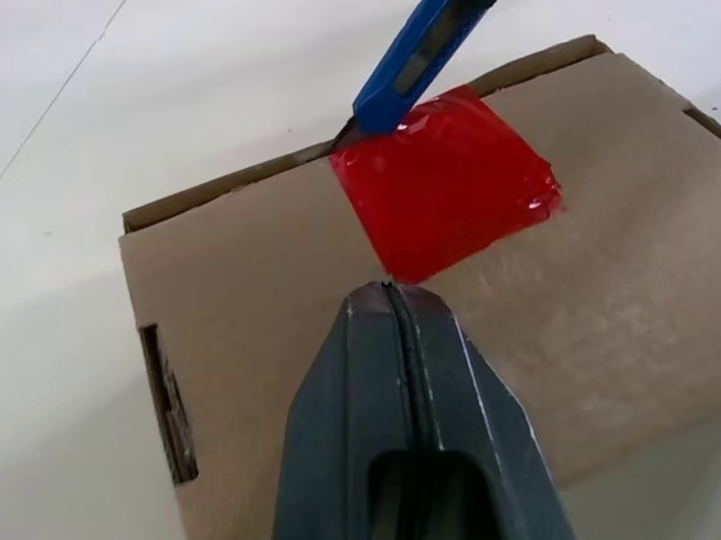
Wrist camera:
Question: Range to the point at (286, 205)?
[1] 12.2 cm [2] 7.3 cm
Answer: 1

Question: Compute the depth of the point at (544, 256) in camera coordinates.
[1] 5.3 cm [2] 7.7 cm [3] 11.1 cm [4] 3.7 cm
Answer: 3

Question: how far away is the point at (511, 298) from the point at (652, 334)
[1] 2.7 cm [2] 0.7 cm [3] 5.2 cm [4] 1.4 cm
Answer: 1

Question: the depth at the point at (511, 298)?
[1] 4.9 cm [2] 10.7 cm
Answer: 2

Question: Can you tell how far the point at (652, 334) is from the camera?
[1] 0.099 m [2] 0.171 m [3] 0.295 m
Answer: 1

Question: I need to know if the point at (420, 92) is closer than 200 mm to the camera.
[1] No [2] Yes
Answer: 2

